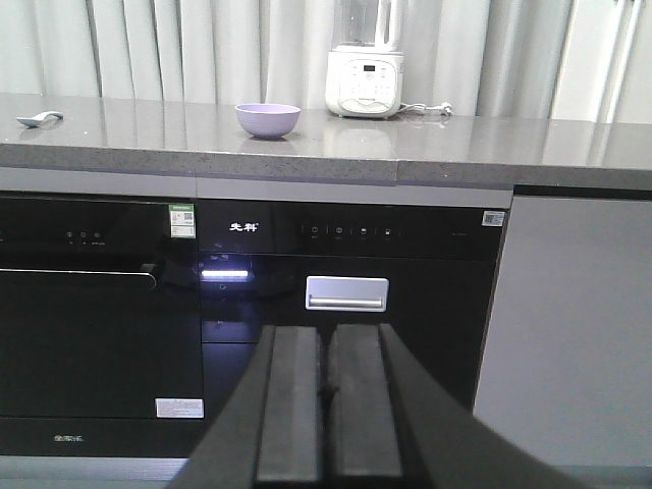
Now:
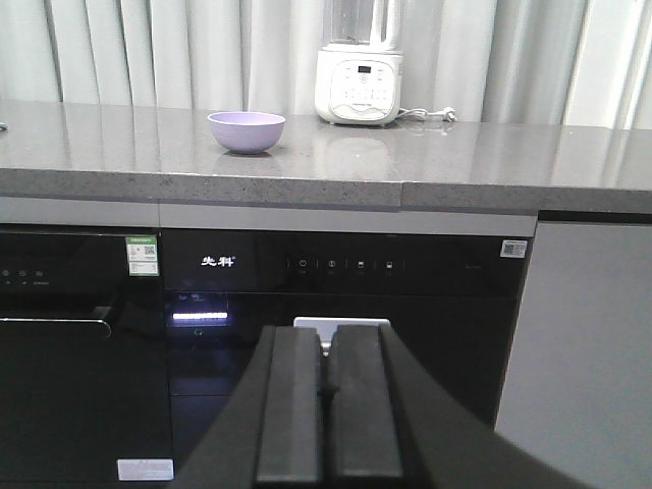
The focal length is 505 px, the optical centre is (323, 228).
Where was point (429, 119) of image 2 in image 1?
[428, 113]
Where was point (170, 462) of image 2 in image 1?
[200, 401]
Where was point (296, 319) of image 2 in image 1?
[309, 278]
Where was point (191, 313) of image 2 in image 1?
[218, 271]
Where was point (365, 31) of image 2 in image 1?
[370, 34]
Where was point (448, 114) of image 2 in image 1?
[445, 109]
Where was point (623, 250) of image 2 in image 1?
[587, 220]
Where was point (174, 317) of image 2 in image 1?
[204, 274]
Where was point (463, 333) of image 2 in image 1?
[450, 292]
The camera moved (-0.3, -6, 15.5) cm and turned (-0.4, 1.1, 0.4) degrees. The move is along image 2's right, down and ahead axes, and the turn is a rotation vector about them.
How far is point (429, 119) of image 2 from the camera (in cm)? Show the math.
Same point in image 1: (428, 113)
Lens distortion: small
With the camera's turn undone = (428, 113) rotated by (0.4, -1.1, -0.4) degrees = (417, 109)
Shift in x = 417 - 429 = -12 px
Pixels from centre = 417 - 323 = 94 px
Depth = (focal length * move right - pixels from centre * move ahead) / shift = (505 * (-0.3) - 94 * 15.5) / (-12) = (-151.5 - 1457) / (-12) = -1608.5 / (-12) = 134.0 cm
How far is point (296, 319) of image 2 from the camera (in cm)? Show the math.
Same point in image 1: (309, 278)
Lens distortion: small
With the camera's turn undone = (309, 278) rotated by (0.4, -1.1, -0.4) degrees = (300, 275)
Shift in y = 275 - 319 = -44 px
Pixels from centre = 275 - 228 = 47 px
Depth = (focal length * move down - pixels from centre * move ahead) / shift = (505 * (-6) - 47 * 15.5) / (-44) = (-3030 - 728.5) / (-44) = -3758.5 / (-44) = 85.4 cm
